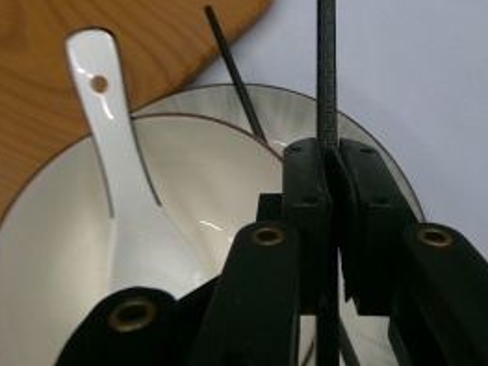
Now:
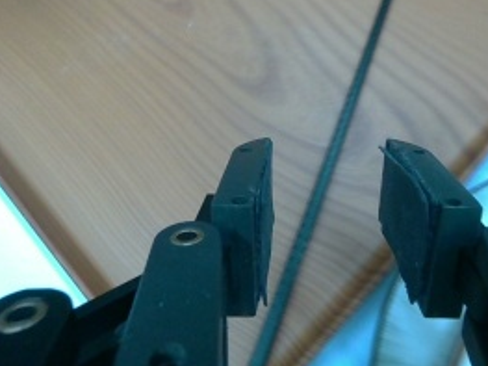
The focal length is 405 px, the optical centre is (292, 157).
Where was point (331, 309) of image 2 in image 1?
hidden
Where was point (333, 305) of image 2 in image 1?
hidden
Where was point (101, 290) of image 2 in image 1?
out of view
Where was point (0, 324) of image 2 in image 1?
on the gripper
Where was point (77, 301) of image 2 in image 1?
out of view
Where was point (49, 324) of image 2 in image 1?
on the gripper
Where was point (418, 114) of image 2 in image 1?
[138, 59]
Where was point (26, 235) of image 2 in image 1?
out of view
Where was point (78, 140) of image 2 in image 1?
out of view
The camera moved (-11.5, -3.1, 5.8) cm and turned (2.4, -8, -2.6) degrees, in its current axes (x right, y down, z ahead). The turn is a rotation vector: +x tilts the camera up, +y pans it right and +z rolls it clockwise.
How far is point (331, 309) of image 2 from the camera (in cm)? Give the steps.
Same point in image 1: hidden, so can't triangulate
Depth ≈ 16.2 cm
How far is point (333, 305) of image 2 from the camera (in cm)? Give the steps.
Same point in image 1: hidden, so can't triangulate
Depth ≈ 16.3 cm
